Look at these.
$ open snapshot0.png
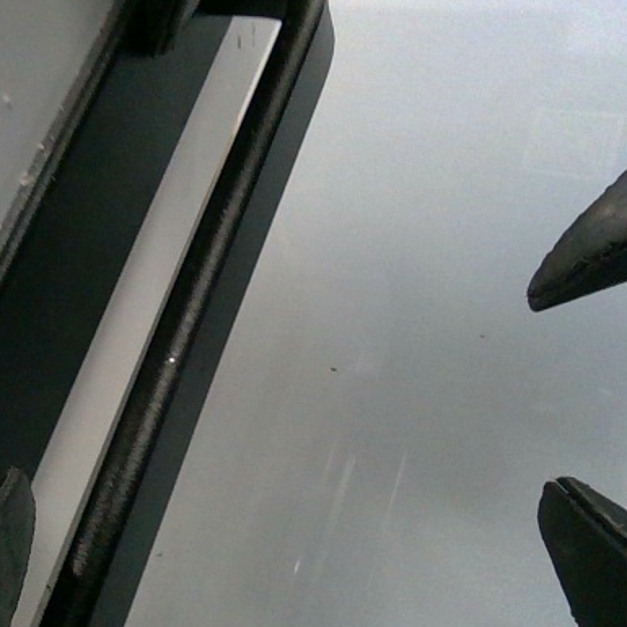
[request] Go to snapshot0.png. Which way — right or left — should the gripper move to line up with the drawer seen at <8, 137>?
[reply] left
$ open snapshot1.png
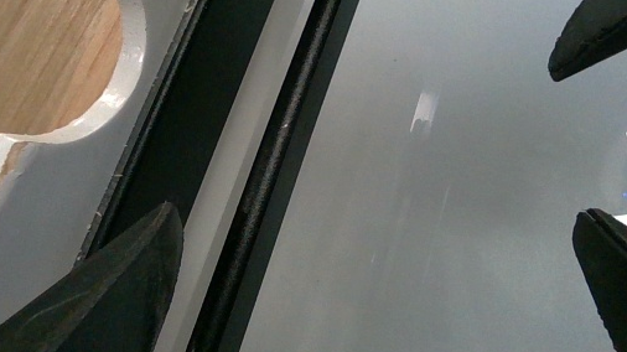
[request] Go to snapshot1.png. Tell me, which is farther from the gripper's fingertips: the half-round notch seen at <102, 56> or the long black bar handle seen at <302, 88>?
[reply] the half-round notch
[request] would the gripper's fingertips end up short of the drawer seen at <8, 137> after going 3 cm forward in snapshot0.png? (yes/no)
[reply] no
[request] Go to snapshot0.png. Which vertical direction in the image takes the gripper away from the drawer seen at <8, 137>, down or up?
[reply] down
